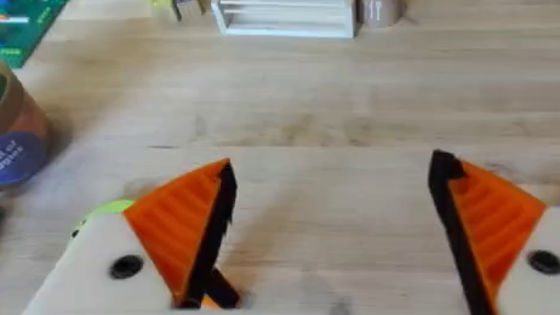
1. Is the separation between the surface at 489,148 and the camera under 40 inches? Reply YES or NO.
YES
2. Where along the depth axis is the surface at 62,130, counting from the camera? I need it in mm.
588 millimeters
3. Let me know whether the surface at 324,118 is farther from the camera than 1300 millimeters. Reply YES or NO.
NO
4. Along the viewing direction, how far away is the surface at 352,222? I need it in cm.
45.4 centimeters
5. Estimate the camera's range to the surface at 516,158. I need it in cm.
46.3 centimeters
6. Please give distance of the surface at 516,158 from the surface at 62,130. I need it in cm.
54.7 centimeters
